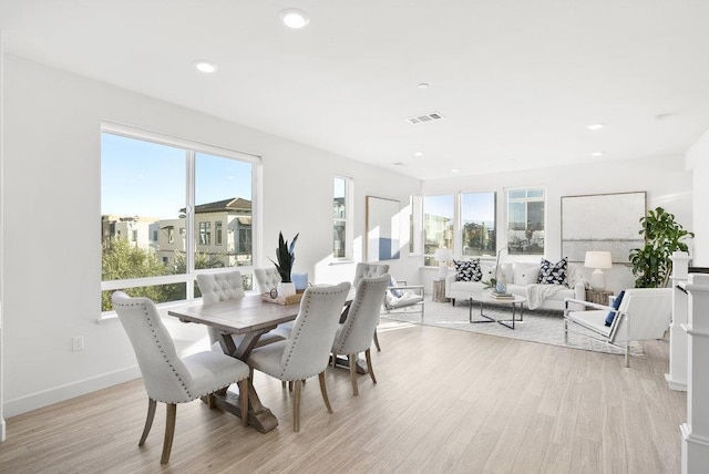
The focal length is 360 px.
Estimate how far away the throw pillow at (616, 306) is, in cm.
390.4
